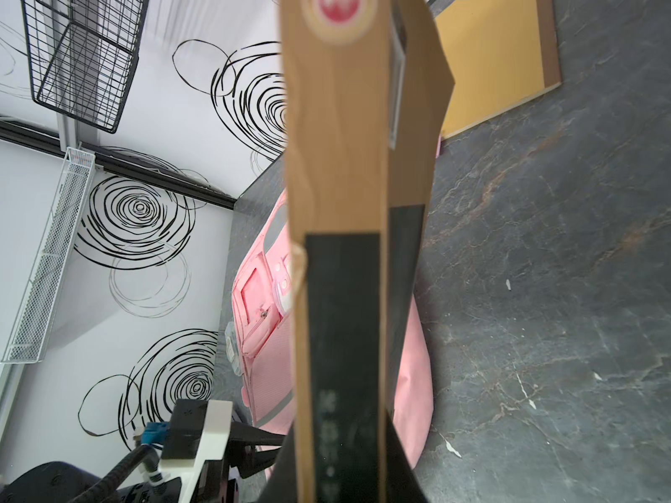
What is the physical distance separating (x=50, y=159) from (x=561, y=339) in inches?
41.49

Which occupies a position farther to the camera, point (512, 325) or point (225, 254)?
point (225, 254)

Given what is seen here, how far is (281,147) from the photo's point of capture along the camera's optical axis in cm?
74.2

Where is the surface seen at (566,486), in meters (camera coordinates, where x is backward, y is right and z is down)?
(-0.194, 0.161, 0.153)

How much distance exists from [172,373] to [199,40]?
744 mm

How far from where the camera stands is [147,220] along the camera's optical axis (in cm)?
81.9

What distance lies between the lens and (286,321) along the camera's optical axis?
16.78 inches

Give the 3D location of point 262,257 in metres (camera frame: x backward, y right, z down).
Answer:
(-0.517, -0.133, 0.010)

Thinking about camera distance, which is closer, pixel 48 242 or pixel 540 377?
pixel 540 377

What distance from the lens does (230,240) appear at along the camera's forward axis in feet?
3.137

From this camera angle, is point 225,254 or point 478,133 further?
point 225,254

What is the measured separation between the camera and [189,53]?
53.0 cm

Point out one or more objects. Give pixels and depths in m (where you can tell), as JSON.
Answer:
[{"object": "bag", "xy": [260, 348], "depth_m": 0.456}, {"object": "book", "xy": [339, 130]}]

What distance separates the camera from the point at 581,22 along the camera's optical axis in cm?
24.3

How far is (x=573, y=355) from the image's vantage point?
0.204 meters

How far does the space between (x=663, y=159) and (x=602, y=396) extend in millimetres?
156

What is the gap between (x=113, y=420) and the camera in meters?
0.678

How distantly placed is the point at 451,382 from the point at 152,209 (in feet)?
2.921
